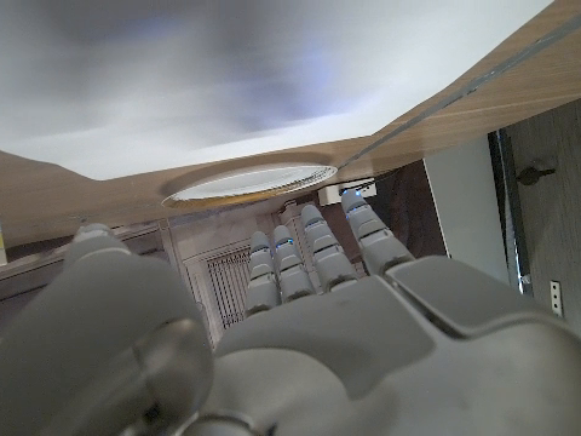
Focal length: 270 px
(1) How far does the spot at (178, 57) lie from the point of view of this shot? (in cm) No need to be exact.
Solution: 10 centimeters
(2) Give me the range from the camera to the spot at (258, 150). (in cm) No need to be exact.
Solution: 26 centimeters
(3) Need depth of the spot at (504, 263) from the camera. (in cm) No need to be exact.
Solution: 177 centimeters
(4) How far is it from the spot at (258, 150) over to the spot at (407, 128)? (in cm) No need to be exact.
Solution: 17 centimeters
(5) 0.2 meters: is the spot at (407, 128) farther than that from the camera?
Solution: yes
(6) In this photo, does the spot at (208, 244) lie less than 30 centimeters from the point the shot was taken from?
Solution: no
